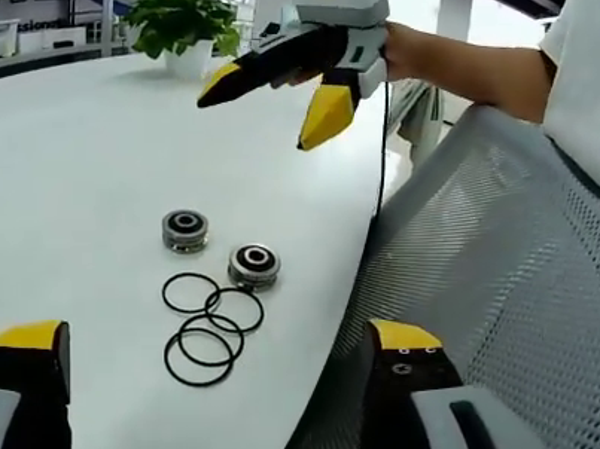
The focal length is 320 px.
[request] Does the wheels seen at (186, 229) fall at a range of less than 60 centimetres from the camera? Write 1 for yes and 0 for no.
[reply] 1
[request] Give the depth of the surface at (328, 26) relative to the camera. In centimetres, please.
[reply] 23.1 centimetres.
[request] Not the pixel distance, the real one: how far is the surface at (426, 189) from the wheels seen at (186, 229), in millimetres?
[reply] 256 millimetres.
